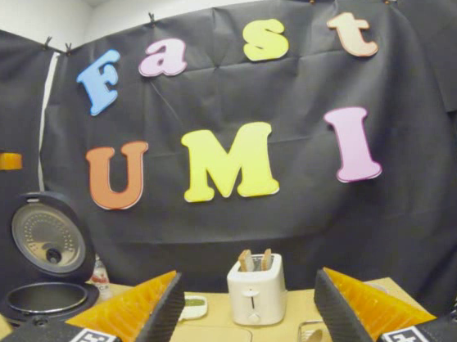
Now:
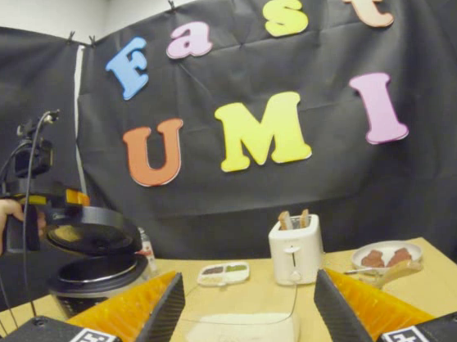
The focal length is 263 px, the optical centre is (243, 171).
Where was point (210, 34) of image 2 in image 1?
[185, 53]
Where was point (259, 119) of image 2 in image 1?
[227, 149]
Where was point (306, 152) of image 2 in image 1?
[273, 187]
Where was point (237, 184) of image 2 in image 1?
[199, 215]
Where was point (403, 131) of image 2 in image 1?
[376, 170]
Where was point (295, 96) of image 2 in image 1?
[266, 127]
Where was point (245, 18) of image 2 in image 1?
[224, 38]
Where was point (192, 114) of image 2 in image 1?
[158, 137]
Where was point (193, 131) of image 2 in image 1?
[158, 156]
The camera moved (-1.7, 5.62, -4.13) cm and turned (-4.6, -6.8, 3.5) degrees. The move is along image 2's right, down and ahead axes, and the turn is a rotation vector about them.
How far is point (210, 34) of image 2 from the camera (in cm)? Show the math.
Same point in image 1: (185, 53)
Lens distortion: too large to triangulate
Estimated depth ≈ 108.8 cm
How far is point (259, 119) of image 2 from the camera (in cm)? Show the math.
Same point in image 1: (227, 149)
Lens distortion: too large to triangulate
Estimated depth ≈ 102.7 cm
